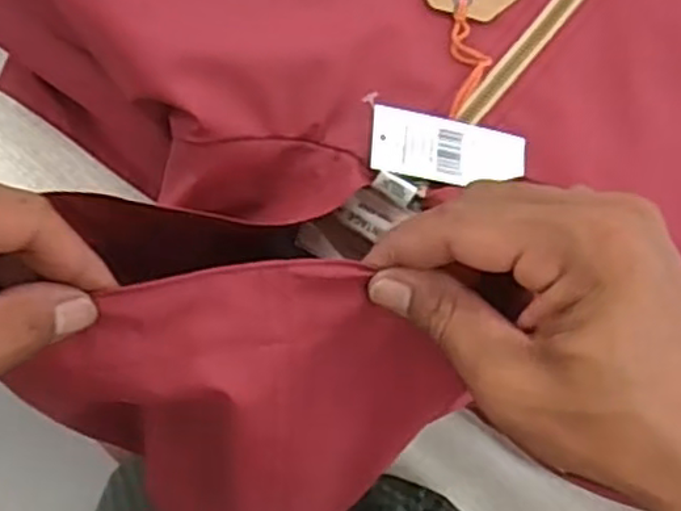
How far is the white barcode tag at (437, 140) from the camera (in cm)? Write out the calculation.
Edges: (370, 135), (524, 170)
Real size ≈ 7.7 cm
Size in the image = √((524 - 370)² + (170 - 135)²) = 158 px
Focal length ≈ 800 px
Distance from the camera = focal length × real size / size in the image = 800 × 7.7 / 158 = 39.0 cm
